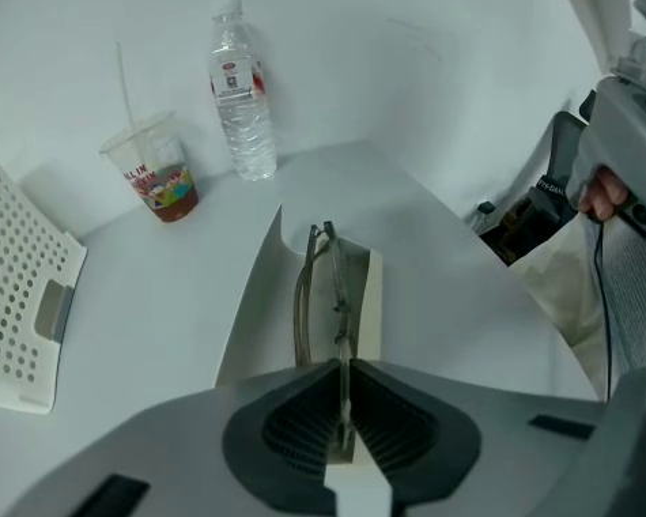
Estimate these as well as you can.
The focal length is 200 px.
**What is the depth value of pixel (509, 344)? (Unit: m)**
Around 0.143 m

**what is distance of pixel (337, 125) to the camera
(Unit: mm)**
Around 321 mm

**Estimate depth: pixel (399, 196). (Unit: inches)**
Around 10.3 in

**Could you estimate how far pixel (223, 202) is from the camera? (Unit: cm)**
Around 26.8 cm

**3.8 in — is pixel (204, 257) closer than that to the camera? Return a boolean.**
False

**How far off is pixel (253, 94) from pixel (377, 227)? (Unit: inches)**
Around 8.4 in

